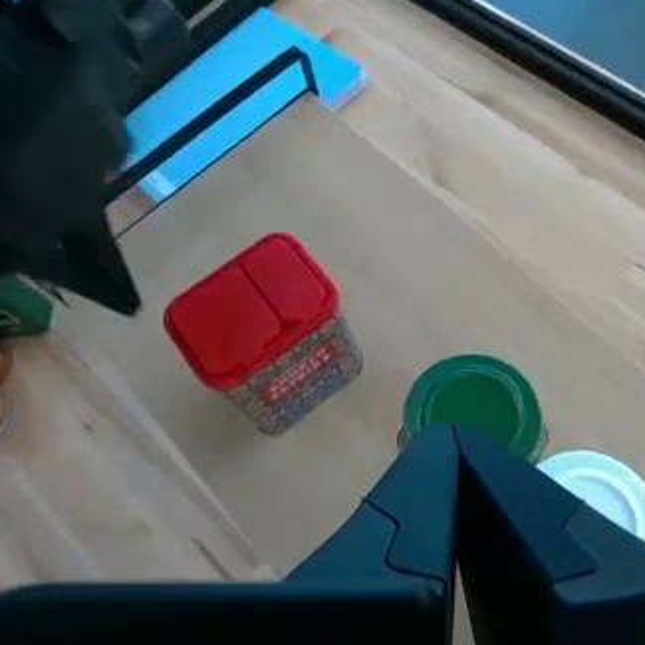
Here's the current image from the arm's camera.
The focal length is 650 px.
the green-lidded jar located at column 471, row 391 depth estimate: 8.4 inches
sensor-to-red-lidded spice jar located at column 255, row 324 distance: 10.2 inches
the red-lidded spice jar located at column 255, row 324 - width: 2.5 inches
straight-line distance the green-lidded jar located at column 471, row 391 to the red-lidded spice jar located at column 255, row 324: 3.8 inches
